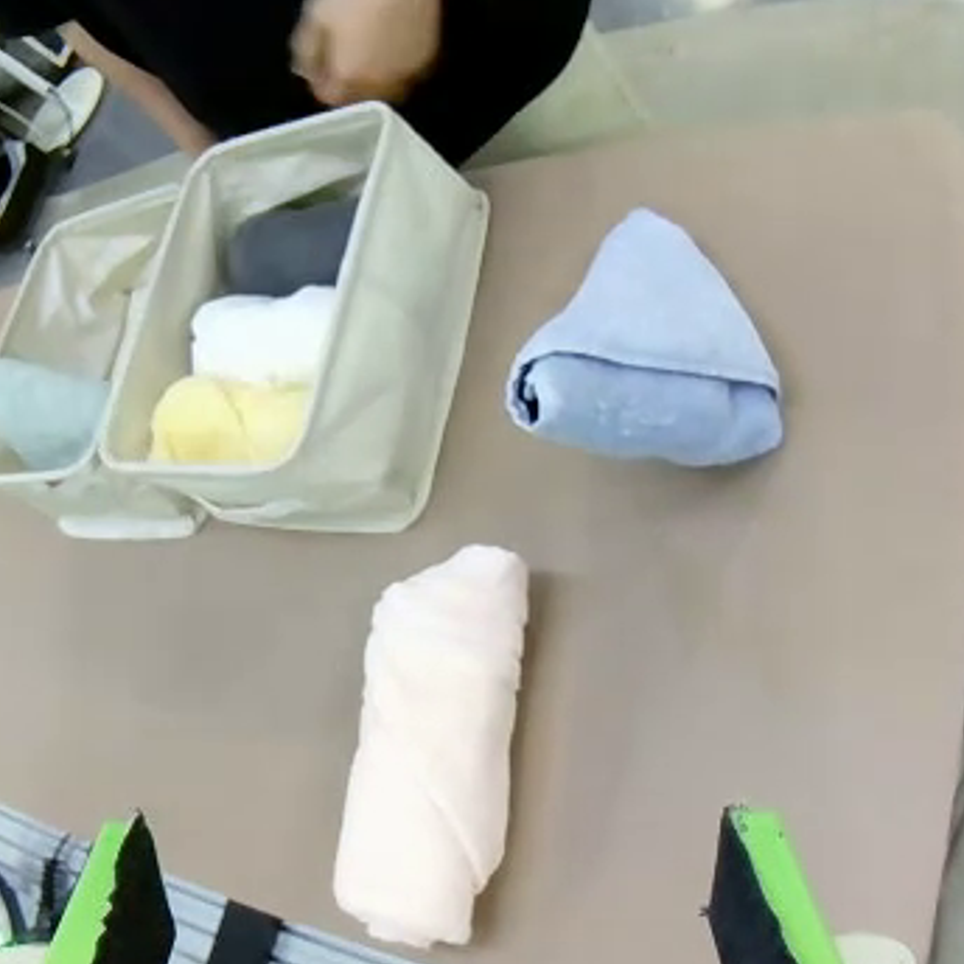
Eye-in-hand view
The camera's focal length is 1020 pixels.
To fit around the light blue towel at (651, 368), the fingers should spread 0.140 meters.
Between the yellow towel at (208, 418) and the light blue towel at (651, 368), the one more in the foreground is the light blue towel.
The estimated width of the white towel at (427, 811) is 0.088 meters.
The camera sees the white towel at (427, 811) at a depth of 0.570 meters.
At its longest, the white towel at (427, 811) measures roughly 0.234 meters.
